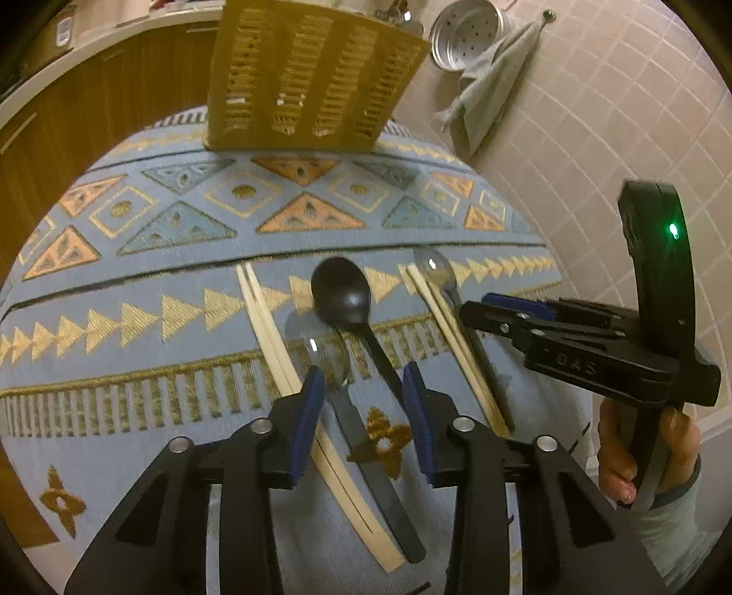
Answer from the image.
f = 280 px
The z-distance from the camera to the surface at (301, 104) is 19.5 centimeters.
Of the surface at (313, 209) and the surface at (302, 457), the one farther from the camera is the surface at (313, 209).
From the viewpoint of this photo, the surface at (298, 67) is 16.0 centimeters away.
